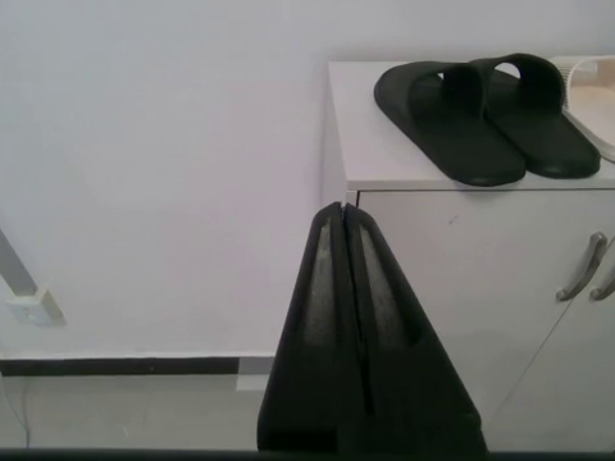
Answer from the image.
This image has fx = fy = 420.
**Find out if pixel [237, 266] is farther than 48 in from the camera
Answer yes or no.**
no

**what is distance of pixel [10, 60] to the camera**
0.562 m

